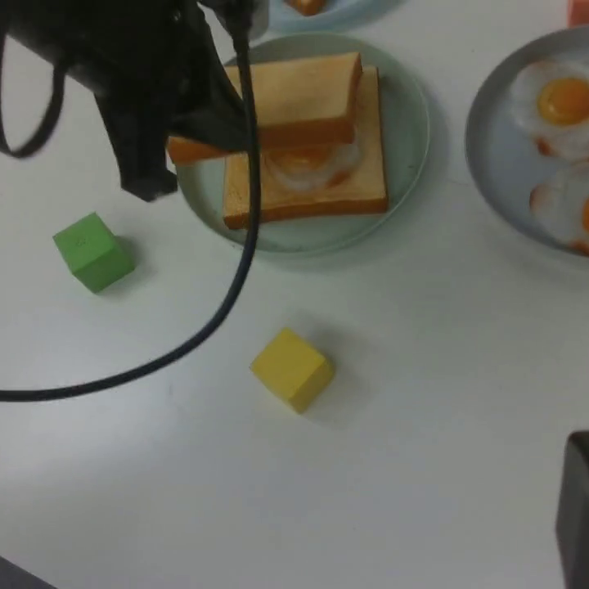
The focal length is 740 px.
distance camera the yellow block Its depth is about 0.453 m.
Jaw opening for the yellow block? Approximately 0.045 m.
